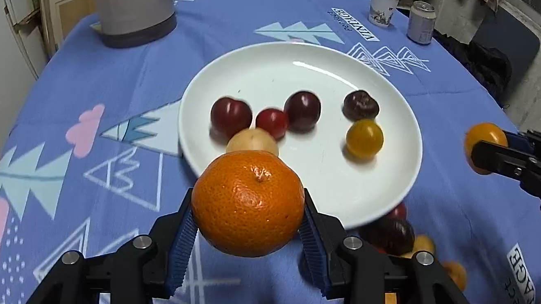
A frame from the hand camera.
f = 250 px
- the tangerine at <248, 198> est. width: 0.04 m
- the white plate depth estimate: 0.32 m
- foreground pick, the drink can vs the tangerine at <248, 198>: the tangerine
